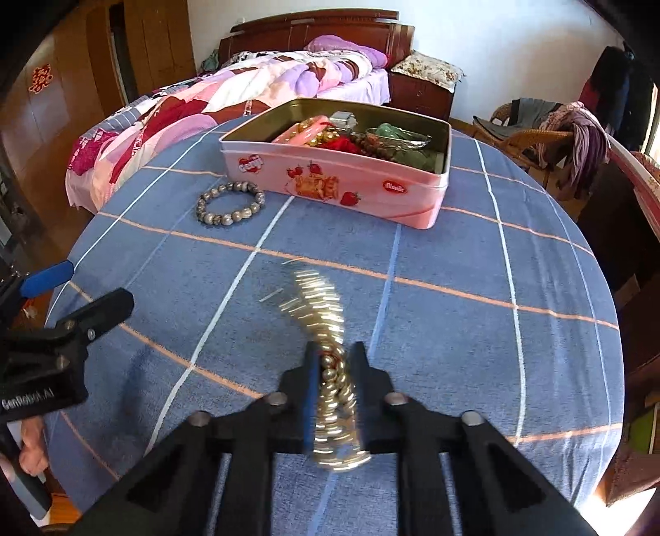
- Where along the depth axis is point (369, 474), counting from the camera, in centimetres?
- About 8.9 centimetres.
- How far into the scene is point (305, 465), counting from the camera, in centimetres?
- About 9.2 centimetres.
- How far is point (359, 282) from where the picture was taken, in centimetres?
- About 15.3 centimetres.
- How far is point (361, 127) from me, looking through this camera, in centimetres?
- About 26.6 centimetres.
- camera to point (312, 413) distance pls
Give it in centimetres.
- About 7.3 centimetres.
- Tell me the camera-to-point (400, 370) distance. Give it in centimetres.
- About 12.1 centimetres.
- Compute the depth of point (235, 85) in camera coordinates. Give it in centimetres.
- About 63.5 centimetres.
